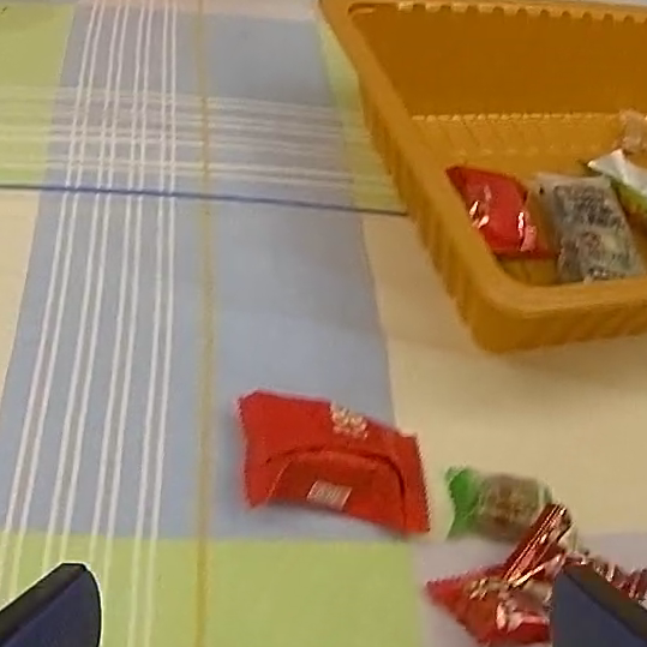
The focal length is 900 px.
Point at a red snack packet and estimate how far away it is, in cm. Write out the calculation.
Location: (306, 449)
Edges: (245, 445), (423, 477)
Size in the image = sqrt((423 - 245)**2 + (477 - 445)**2) = 181 px
Actual size ~ 6.4 cm
Depth = focal length * actual size / size in the image = 900 * 6.4 / 181 = 31.8 cm
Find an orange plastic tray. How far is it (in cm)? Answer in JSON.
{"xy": [514, 85], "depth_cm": 47.6}
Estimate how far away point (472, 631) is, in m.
0.282
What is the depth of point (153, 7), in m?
0.513
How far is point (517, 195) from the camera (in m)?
0.393
